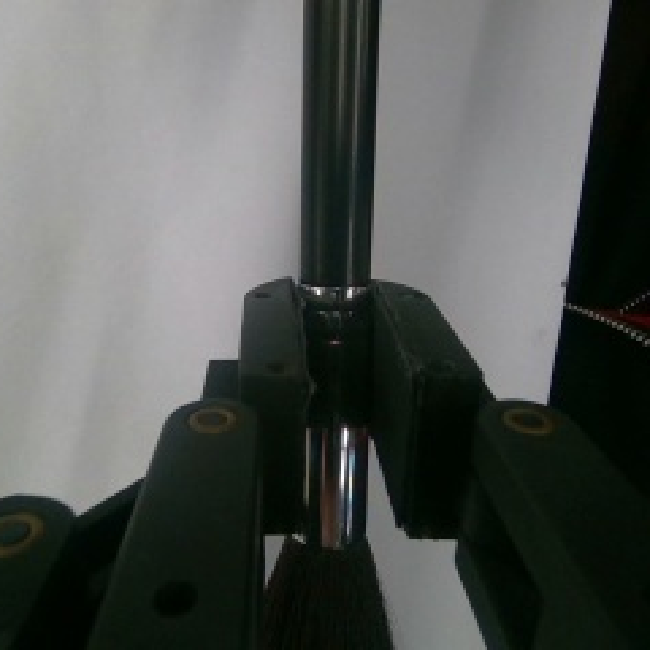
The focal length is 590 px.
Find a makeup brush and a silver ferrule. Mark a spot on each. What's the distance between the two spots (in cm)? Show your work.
Makeup brush: at (323, 589), depth ≈ 9.0 cm
Silver ferrule: at (334, 445), depth ≈ 9.3 cm
Gap in the image plane ≈ 2.1 cm
Depth gap = 9.3 - 9.0 = 0.3 cm
Straight-line distance = √(gap in the image plane² + depth gap²) = √(2.1² + 0.3²) = 2.1 cm
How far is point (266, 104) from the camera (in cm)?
18.5
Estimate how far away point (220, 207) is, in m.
0.182
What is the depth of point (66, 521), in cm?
6.1
